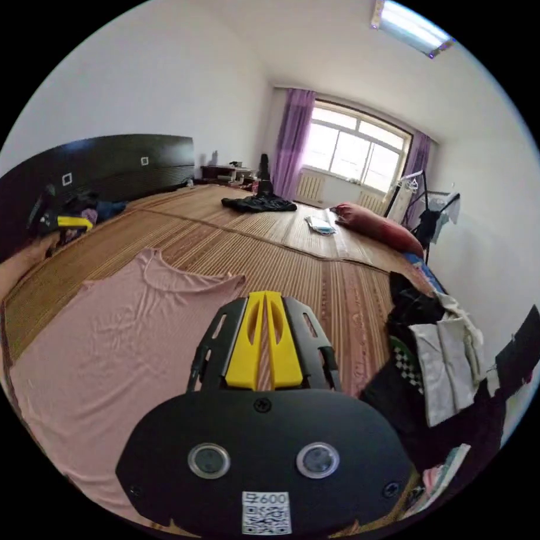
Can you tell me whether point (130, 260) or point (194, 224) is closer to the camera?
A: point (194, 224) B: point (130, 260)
B
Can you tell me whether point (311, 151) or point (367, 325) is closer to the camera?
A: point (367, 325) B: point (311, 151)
A
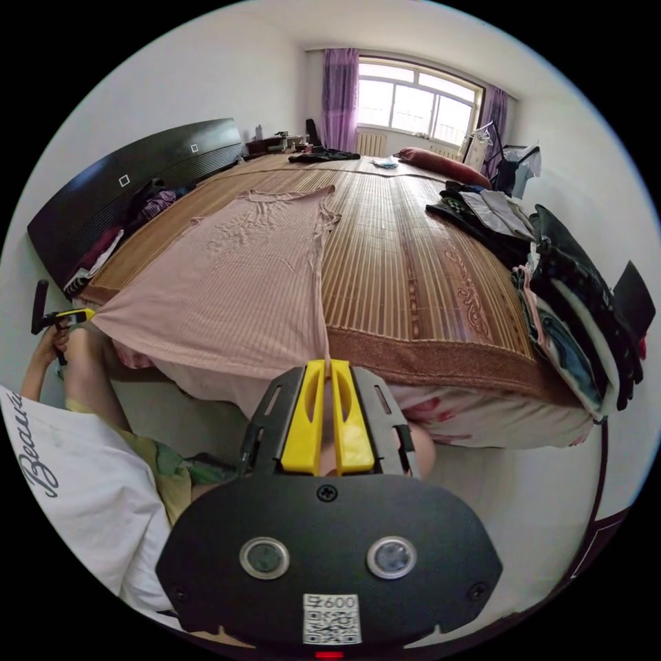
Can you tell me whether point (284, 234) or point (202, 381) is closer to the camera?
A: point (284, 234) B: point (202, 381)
B
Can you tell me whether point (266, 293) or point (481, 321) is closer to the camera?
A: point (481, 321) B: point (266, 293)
A
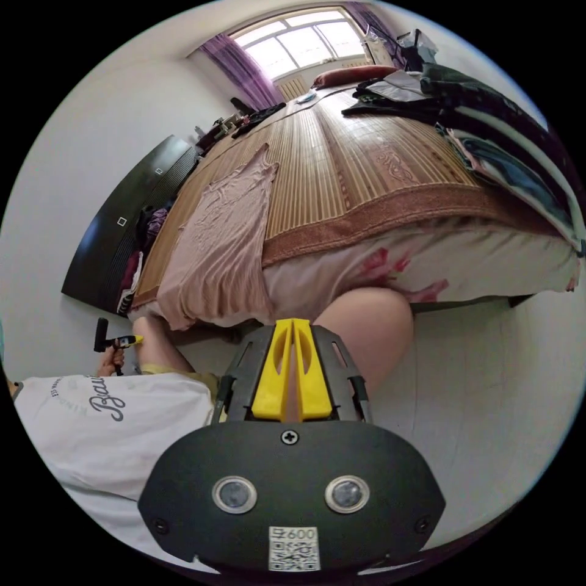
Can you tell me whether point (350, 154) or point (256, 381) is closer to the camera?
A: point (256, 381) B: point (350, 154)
A
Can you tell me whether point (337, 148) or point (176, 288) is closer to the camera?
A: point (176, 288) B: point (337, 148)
B
